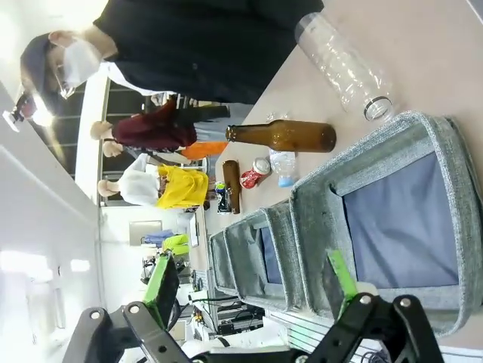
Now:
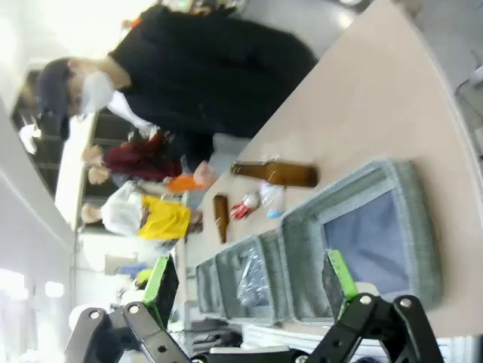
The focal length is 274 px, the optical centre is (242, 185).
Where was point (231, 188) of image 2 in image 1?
[240, 154]
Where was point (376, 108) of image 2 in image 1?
[401, 51]
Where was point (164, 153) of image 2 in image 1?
[175, 121]
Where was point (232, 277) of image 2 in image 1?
[246, 252]
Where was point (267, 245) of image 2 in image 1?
[278, 219]
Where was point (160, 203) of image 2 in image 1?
[177, 171]
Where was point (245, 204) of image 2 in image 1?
[256, 171]
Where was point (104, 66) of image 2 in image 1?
[88, 35]
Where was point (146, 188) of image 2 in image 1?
[163, 157]
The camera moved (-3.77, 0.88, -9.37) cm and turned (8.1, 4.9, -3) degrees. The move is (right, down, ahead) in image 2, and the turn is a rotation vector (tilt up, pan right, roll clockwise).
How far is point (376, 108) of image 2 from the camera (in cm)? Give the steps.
In image 1: (401, 51)
Lens distortion: too large to triangulate
Depth ≈ 43.2 cm
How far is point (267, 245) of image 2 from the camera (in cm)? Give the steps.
In image 1: (278, 219)
Lens distortion: small
With the camera's turn undone = (278, 219) rotated by (-8.1, -4.9, 3) degrees = (252, 260)
Disparity in x = 252 - 267 = -15 px
Pixels from centre = 252 - 242 = 10 px
Depth = (focal length · move right - pixels from centre · move ahead) / disparity = (274 · (-3.77) - 10 · (-9.37)) / (-15) = (-1032.98 - (-93.7)) / (-15) = -939.28 / (-15) = 62.6 cm
